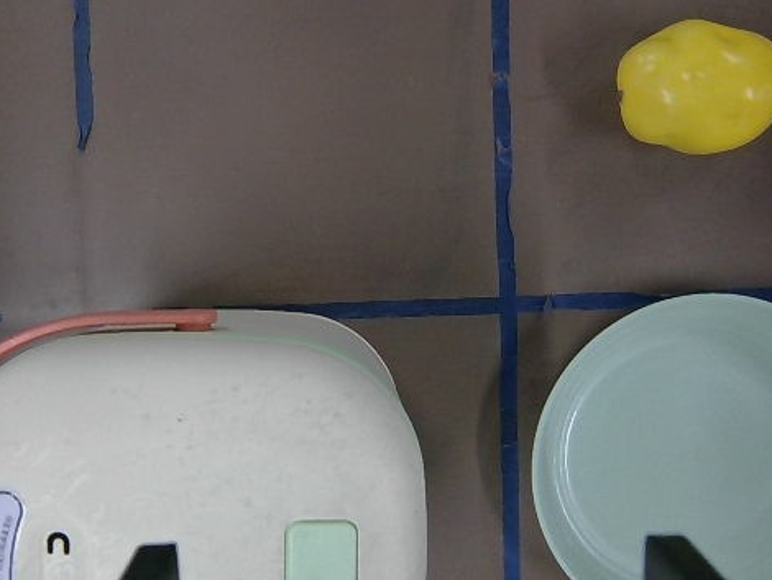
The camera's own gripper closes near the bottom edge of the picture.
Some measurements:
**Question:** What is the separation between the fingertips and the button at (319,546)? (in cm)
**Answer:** 12.2 cm, roughly.

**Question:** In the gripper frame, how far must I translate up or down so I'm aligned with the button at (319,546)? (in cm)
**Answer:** Move the gripper 4.8 cm down.

